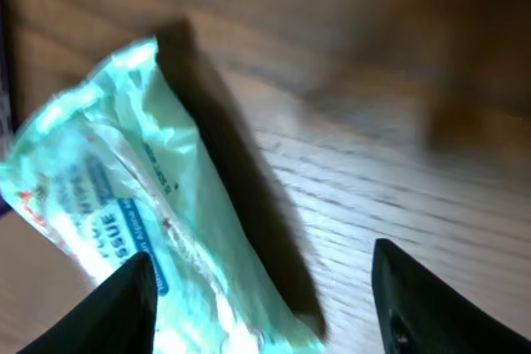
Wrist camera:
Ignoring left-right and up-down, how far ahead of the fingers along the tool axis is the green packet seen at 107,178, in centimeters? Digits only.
3.3

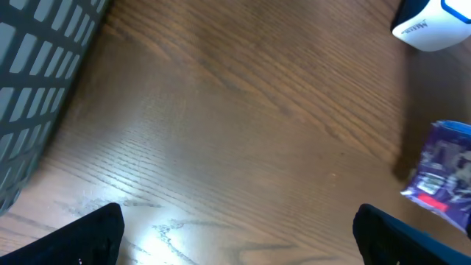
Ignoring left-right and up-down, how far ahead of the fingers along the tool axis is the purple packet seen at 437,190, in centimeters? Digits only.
18.5

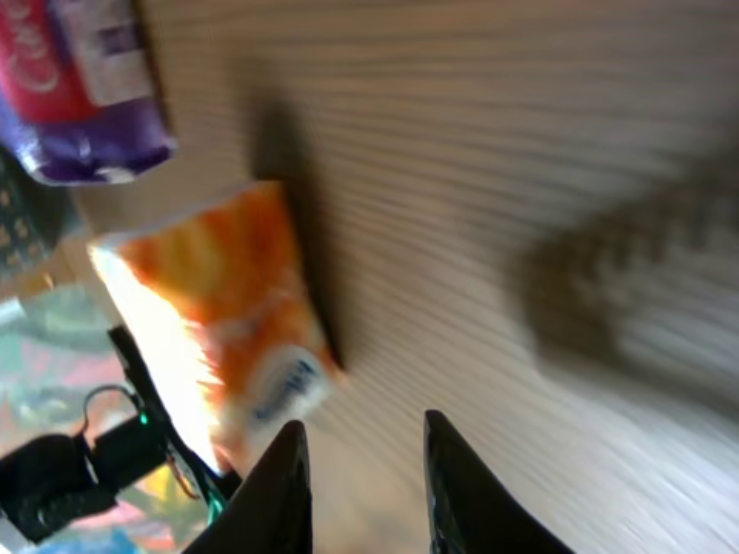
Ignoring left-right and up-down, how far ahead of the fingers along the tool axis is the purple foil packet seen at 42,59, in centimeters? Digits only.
10.8

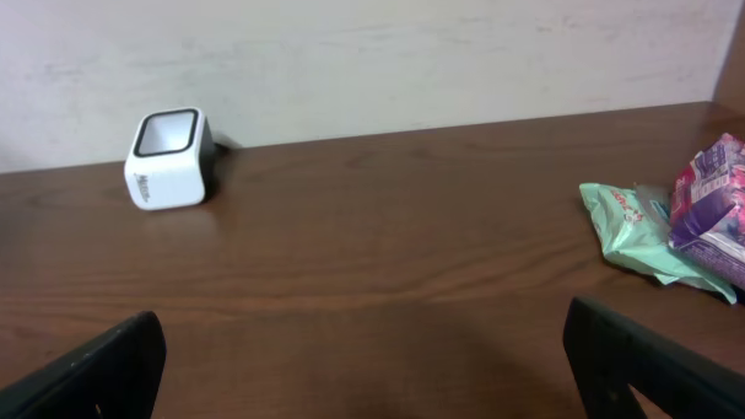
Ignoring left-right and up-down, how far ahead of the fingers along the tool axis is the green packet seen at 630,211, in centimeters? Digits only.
23.2

